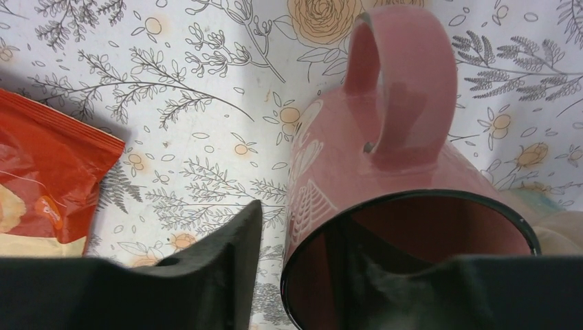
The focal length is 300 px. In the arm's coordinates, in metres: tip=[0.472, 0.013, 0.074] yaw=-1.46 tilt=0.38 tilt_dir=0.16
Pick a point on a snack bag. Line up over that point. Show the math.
Snack bag: at (59, 155)
Where the gripper would land: (292, 204)
Error right in the picture ≈ -0.154 m
Error up in the picture ≈ 0.004 m
Picture right, in the arm's axes = (cos(yaw), sin(yaw)) = (cos(-1.46), sin(-1.46)) = (0.111, -0.994)
Picture up, in the arm's axes = (-sin(yaw), cos(yaw)) = (0.994, 0.111)
Move = error right * picture right + error up * picture up = -0.154 * (0.111, -0.994) + 0.004 * (0.994, 0.111) = (-0.013, 0.154) m
New position = tip + move = (0.472, 0.013) + (-0.013, 0.154) = (0.459, 0.167) m
Distance to move = sqrt((-0.013)^2 + 0.154^2) = 0.155 m
Already lined up (within 0.02 m)? 0.155 >= 0.02, so no
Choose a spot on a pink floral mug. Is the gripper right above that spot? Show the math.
Pink floral mug: at (381, 174)
Where the gripper would land: (292, 204)
Error right in the picture ≈ 0.028 m
Error up in the picture ≈ 0.043 m
Picture right, in the arm's axes = (cos(yaw), sin(yaw)) = (cos(-1.46), sin(-1.46)) = (0.111, -0.994)
Picture up, in the arm's axes = (-sin(yaw), cos(yaw)) = (0.994, 0.111)
Move = error right * picture right + error up * picture up = 0.028 * (0.111, -0.994) + 0.043 * (0.994, 0.111) = (0.046, -0.023) m
New position = tip + move = (0.472, 0.013) + (0.046, -0.023) = (0.518, -0.010) m
Distance to move = sqrt(0.046^2 + (-0.023)^2) = 0.051 m
Lined up (within 0.02 m)? 0.051 >= 0.02, so no
